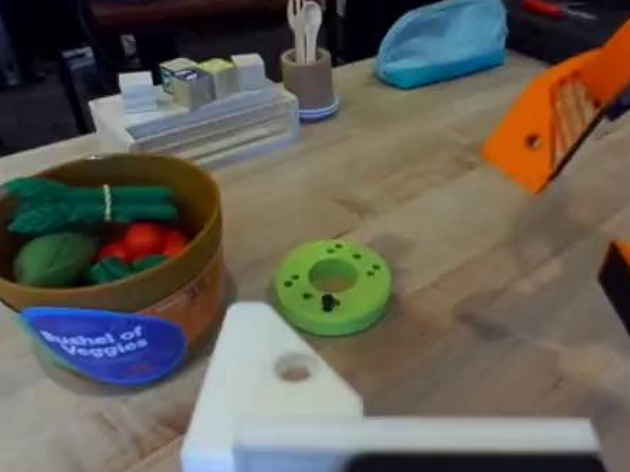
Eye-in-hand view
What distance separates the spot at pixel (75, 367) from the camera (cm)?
Its depth is about 31.9 cm.
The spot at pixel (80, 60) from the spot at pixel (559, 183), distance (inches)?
Around 109.8 in.
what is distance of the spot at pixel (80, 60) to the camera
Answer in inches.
Around 108.3 in.
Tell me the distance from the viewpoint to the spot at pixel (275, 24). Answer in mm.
That's 3188 mm.
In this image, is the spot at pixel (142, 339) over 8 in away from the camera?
Yes
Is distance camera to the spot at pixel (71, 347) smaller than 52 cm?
Yes
